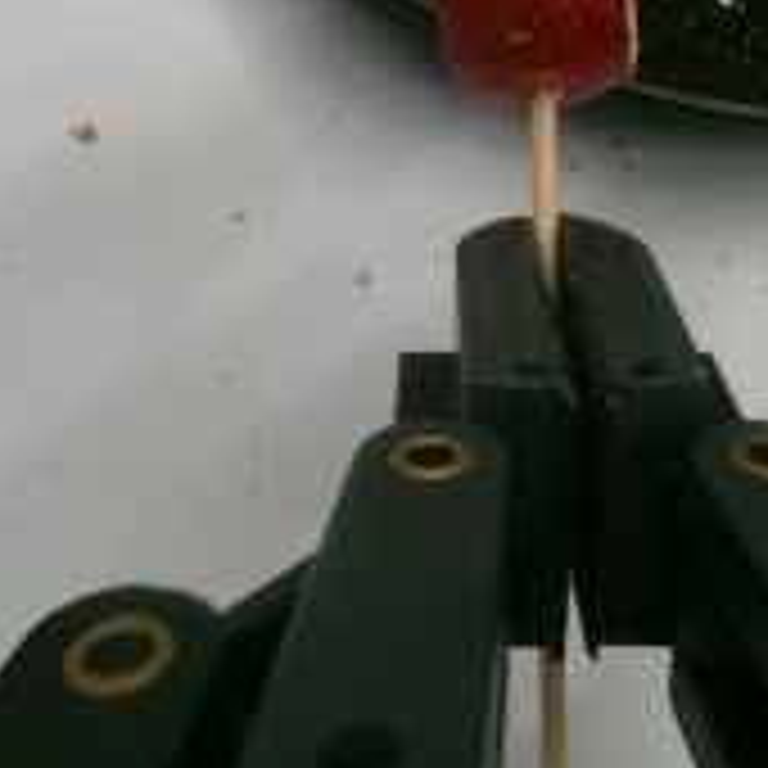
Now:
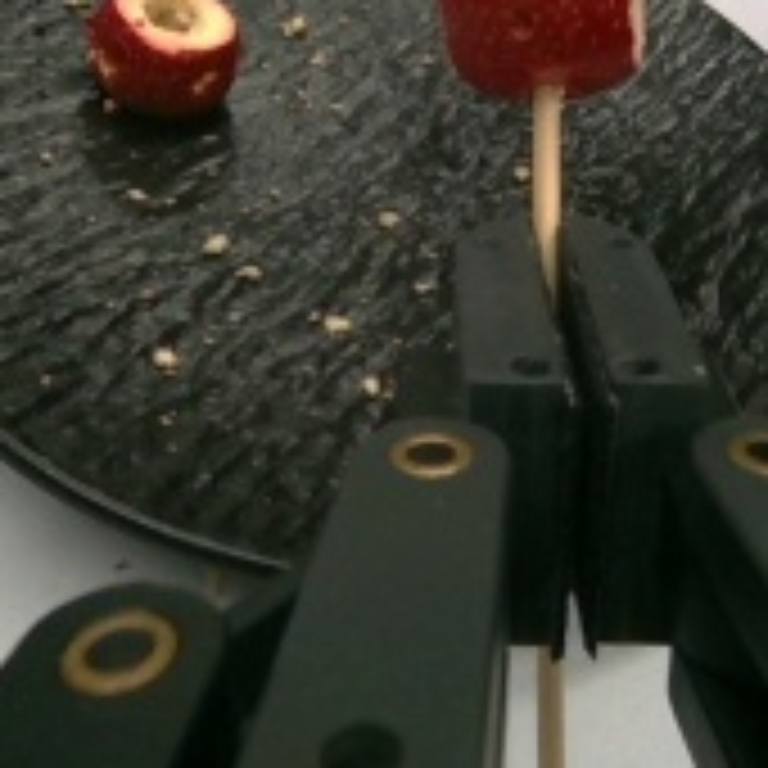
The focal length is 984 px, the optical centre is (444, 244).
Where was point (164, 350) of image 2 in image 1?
out of view
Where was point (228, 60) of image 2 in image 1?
out of view
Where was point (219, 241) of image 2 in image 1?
out of view
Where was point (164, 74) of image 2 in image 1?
out of view
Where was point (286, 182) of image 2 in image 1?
out of view
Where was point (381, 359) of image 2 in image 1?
out of view
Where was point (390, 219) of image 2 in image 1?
out of view
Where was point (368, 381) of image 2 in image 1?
out of view
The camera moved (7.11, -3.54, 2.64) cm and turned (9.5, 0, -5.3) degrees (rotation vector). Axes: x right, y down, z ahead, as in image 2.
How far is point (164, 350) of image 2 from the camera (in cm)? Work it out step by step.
In image 1: out of view, so can't triangulate
Depth ≈ 16.9 cm
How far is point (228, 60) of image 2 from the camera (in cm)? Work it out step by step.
In image 1: out of view, so can't triangulate
Depth ≈ 21.1 cm
